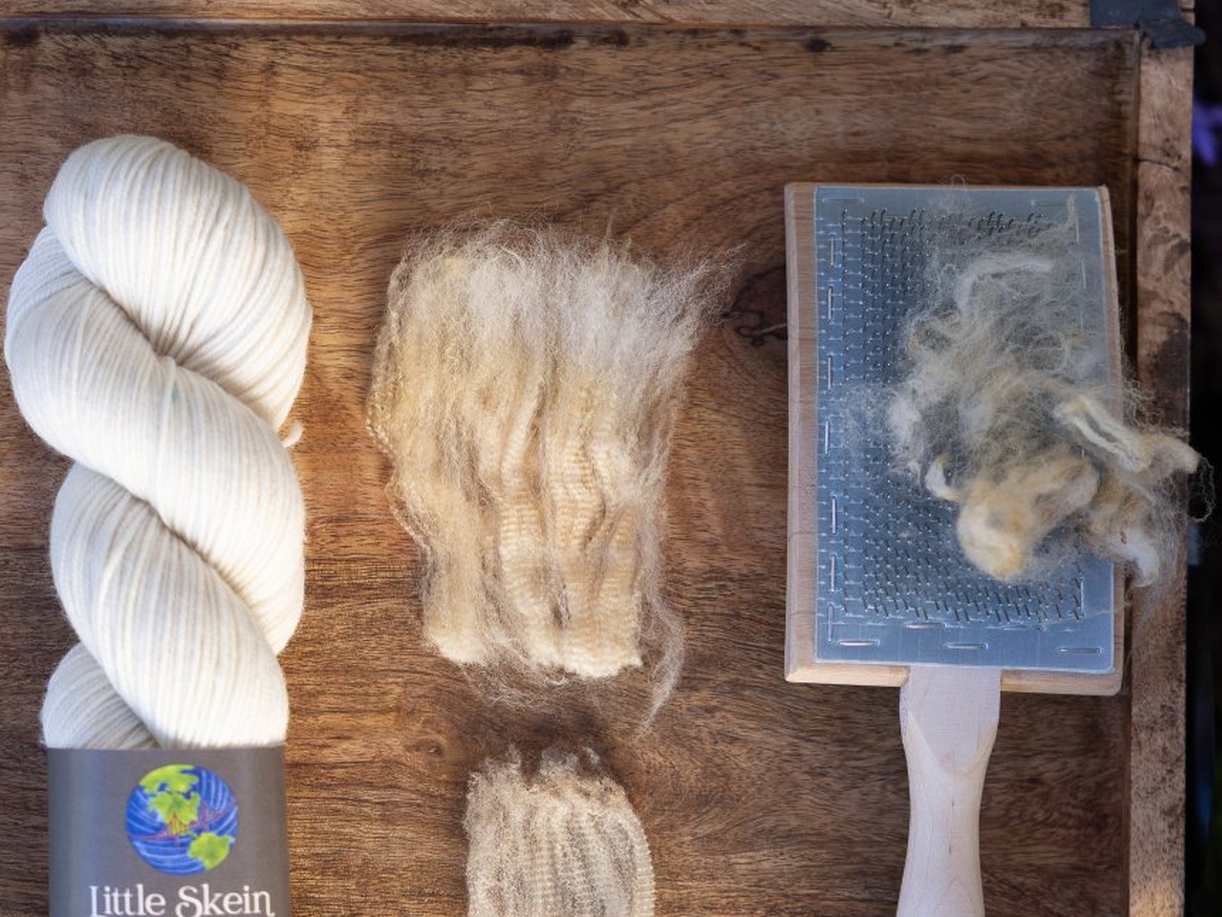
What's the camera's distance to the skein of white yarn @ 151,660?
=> 51.7 centimeters.
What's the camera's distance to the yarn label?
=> 52.1 centimeters.
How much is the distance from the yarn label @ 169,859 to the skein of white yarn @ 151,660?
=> 4.7 centimeters.
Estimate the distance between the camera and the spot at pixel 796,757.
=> 56.3 centimeters.
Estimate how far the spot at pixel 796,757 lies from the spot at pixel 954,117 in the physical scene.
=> 16.7 centimeters.
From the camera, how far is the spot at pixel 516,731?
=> 56.5 centimeters.
